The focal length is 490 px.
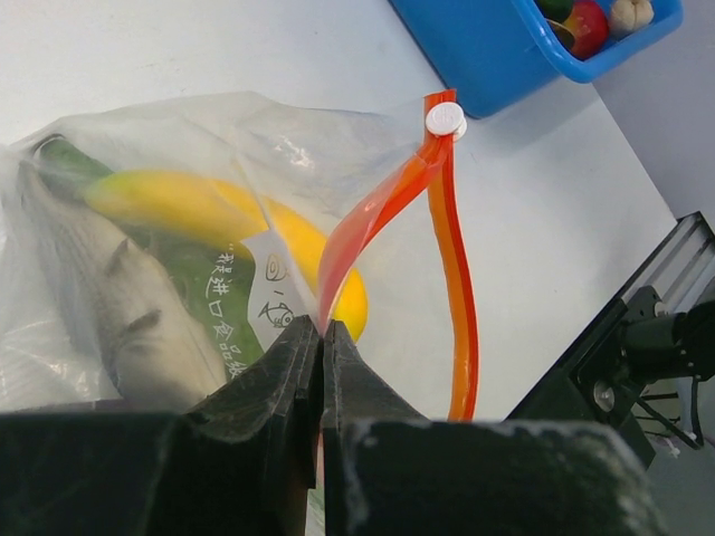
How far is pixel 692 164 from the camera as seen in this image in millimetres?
687

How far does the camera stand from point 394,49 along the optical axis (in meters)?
0.49

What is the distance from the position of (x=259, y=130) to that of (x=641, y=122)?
0.58 metres

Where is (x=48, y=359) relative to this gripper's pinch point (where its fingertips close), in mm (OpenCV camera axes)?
(-162, 33, 113)

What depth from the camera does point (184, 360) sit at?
0.867 ft

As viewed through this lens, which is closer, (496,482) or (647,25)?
(496,482)

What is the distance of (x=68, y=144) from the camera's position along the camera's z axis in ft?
0.99

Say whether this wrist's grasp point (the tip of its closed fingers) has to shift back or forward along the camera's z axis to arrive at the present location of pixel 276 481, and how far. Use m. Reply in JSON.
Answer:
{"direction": "back", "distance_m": 0.085}

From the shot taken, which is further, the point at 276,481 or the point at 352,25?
the point at 352,25

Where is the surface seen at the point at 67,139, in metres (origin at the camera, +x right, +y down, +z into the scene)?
(-0.186, -0.083, 0.302)

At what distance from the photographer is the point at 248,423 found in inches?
2.85

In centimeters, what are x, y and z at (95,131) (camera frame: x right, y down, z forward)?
(-17.3, -9.0, 31.2)

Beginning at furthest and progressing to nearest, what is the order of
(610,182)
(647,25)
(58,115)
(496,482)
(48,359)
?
(610,182) → (647,25) → (58,115) → (48,359) → (496,482)

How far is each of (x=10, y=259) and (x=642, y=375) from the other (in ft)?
1.85

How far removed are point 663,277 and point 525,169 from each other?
243 millimetres

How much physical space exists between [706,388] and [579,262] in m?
0.23

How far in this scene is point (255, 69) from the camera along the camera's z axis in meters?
0.40

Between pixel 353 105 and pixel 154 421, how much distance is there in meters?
0.44

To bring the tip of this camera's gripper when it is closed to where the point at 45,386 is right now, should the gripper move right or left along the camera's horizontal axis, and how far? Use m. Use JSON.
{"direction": "left", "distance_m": 0.162}

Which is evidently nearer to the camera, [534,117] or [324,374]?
[324,374]

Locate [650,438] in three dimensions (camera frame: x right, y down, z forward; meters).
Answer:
(0.302, 0.176, 0.505)

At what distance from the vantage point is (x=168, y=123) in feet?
1.12

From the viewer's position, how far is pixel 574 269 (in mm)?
531

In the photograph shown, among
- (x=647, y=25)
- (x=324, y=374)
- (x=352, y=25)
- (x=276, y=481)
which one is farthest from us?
(x=647, y=25)

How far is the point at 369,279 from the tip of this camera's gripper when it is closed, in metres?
0.24

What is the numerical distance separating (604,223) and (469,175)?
0.21 meters

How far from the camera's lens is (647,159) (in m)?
0.72
